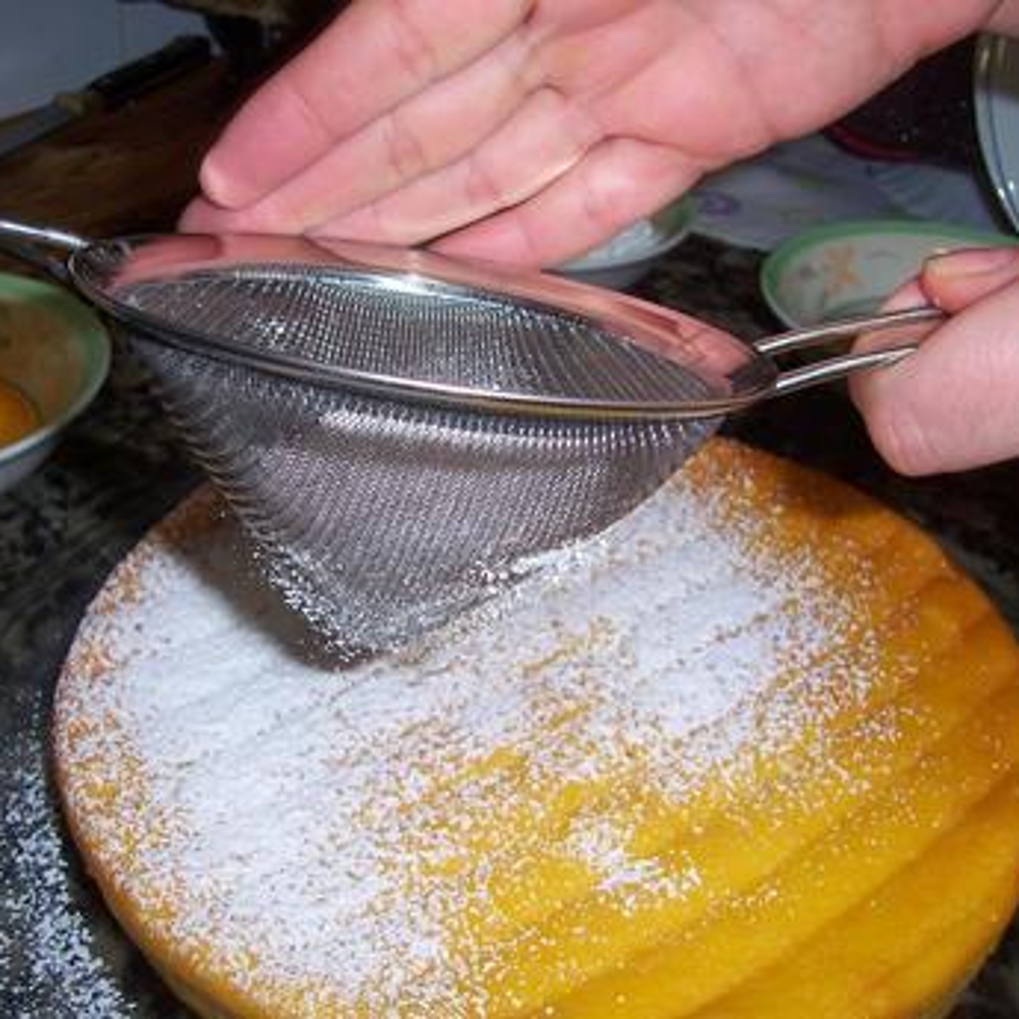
how much farther pixel (580, 143) is than pixel (276, 798): 7.8 centimetres.
how much farther pixel (482, 122) is than pixel (934, 417): 10.1 centimetres.
the white bowl with green rim at (858, 264) depth estimate: 65.7 centimetres.
spatial distance pixel (934, 417) to the white bowl with green rim at (858, 264): 28.4 centimetres.
